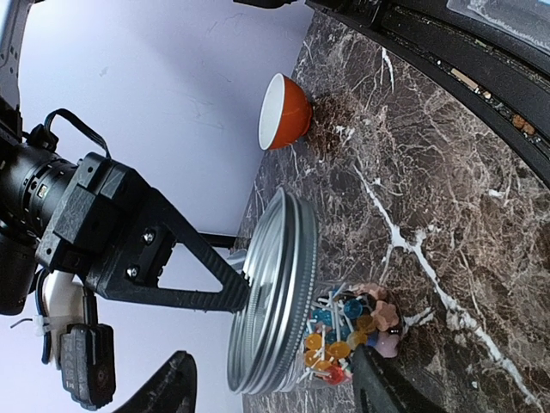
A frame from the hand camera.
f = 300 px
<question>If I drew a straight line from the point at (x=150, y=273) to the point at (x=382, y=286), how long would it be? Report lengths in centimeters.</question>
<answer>17.9 cm</answer>
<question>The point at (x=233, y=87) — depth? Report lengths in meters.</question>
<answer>0.604 m</answer>
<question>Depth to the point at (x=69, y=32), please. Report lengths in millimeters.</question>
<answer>445 mm</answer>
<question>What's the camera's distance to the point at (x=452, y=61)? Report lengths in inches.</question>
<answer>6.6 in</answer>
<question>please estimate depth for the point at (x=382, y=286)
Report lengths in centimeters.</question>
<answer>22.7 cm</answer>
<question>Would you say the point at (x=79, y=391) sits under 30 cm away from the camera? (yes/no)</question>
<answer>yes</answer>
